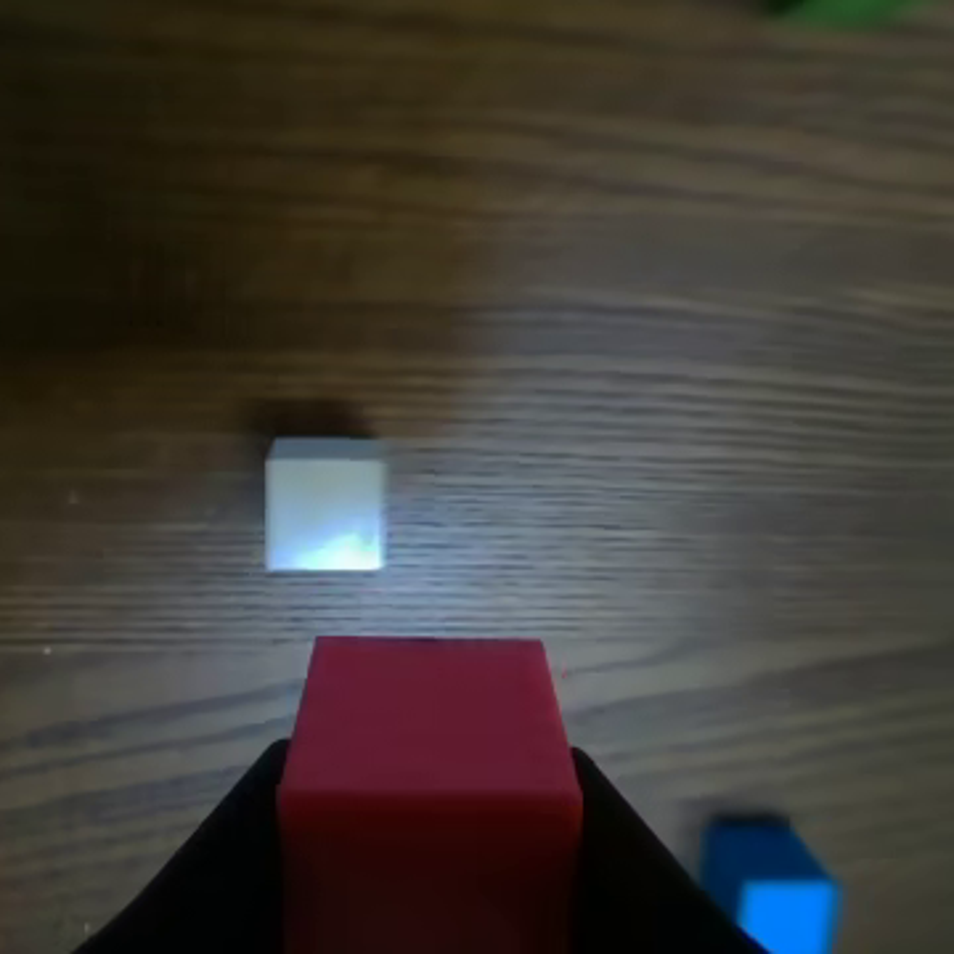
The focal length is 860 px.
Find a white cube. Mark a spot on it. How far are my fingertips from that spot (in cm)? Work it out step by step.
Where the fingertips would meet: at (418, 797), depth ≈ 9.6 cm
White cube: at (324, 473), depth ≈ 20.2 cm
Ahead = object depth - fingertip depth = 20.2 - 9.6 = 10.6 cm
Right of the fingertips ≈ -2.2 cm
Down from the fingertips ≈ -3.7 cm
Distance = √(ahead² + right² + down²) = √(10.6² + (-2.2)² + (-3.7)²) = 11.4 cm
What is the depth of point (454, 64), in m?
0.20
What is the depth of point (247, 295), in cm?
20.7
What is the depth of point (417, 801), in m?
0.08
